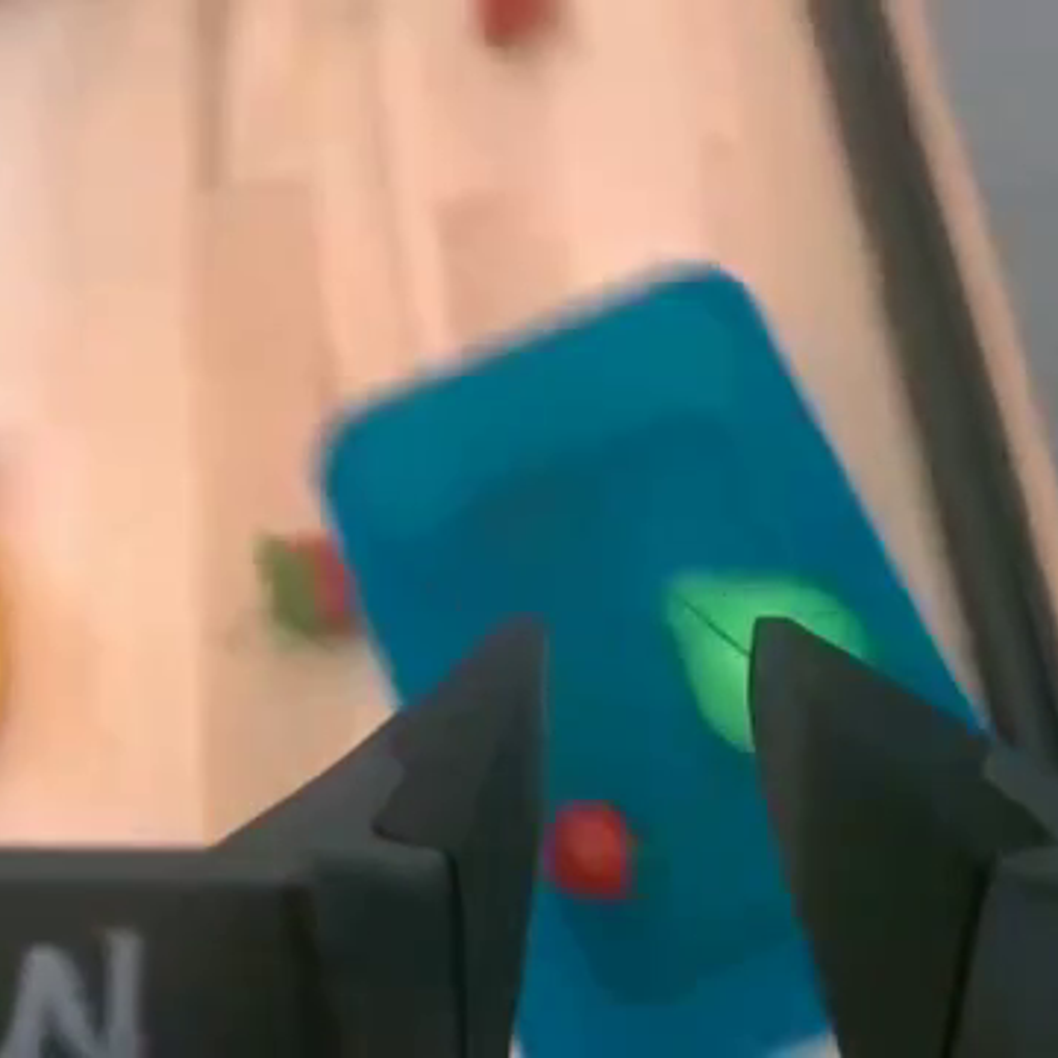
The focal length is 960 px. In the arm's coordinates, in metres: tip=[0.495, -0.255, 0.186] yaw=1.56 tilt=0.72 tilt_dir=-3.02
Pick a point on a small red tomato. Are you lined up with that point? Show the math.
Small red tomato: pixel (592, 839)
Spot straight below the gripper: (664, 802)
Error right in the image ≈ -0.022 m
Error up in the image ≈ -0.011 m
Image right, in the arm's axes = (cos(yaw), sin(yaw)) = (cos(1.56), sin(1.56)) = (0.011, 1.000)
Image up, in the arm's axes = (-sin(yaw), cos(yaw)) = (-1.000, 0.011)
Move = error right · image right + error up · image up = -0.022 · (0.011, 1.000) + (-0.011) · (-1.000, 0.011) = (0.011, -0.022) m
Goal = tip + move = (0.495, -0.255) + (0.011, -0.022) = (0.506, -0.277) m
Distance to move = √(0.011² + (-0.022)²) = 0.025 m
Lined up (within 0.02 m)? 0.025 ≥ 0.02, so no
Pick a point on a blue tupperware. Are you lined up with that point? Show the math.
Blue tupperware: pixel (603, 465)
Spot straight below the gripper: (664, 802)
Error right in the image ≈ -0.015 m
Error up in the image ≈ 0.104 m
Image right, in the arm's axes = (cos(yaw), sin(yaw)) = (cos(1.56), sin(1.56)) = (0.011, 1.000)
Image up, in the arm's axes = (-sin(yaw), cos(yaw)) = (-1.000, 0.011)
Move = error right · image right + error up · image up = -0.015 · (0.011, 1.000) + 0.104 · (-1.000, 0.011) = (-0.104, -0.014) m
Goal = tip + move = (0.495, -0.255) + (-0.104, -0.014) = (0.391, -0.269) m
Distance to move = √((-0.104)² + (-0.014)²) = 0.105 m
Lined up (within 0.02 m)? 0.105 ≥ 0.02, so no
